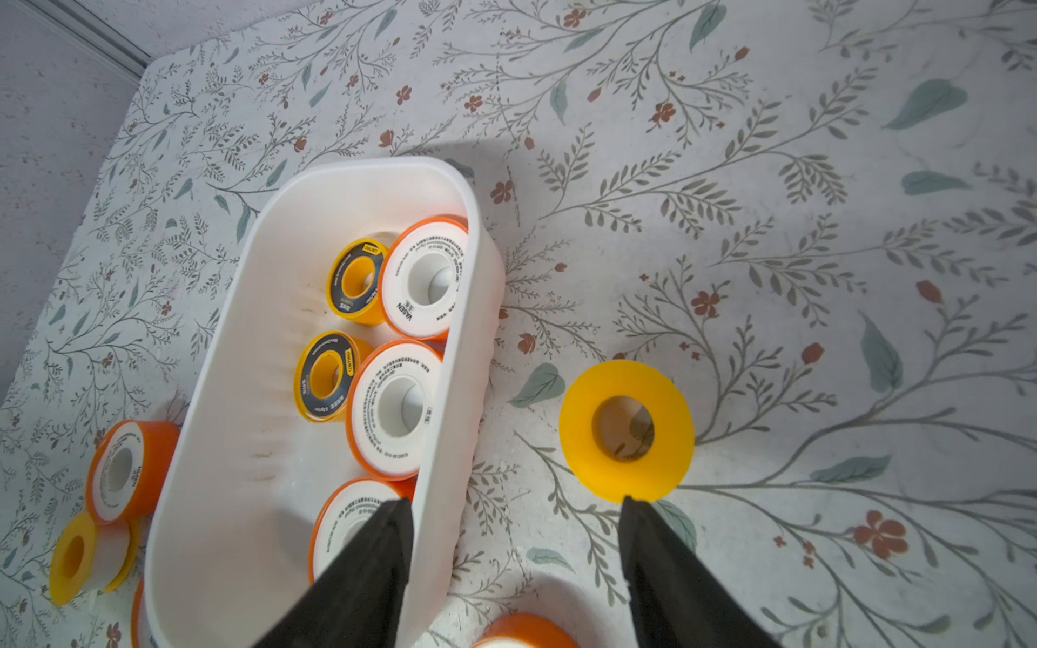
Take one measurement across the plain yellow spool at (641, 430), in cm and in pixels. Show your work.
Actual size ≈ 5.7 cm
Edge pixels: (560, 435), (693, 427)
Size in pixels = √((693 - 560)² + (435 - 427)²) = 133 px
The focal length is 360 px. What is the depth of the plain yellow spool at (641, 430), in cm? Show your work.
Depth = focal length · actual size / size in pixels = 360 · 5.7 / 133 = 15.4 cm
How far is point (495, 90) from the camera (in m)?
0.275
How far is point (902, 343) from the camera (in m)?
0.155
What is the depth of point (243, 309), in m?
0.224
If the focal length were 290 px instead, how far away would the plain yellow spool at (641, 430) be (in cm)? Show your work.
Depth = focal length · actual size / size in pixels = 290 · 5.7 / 133 = 12.4 cm
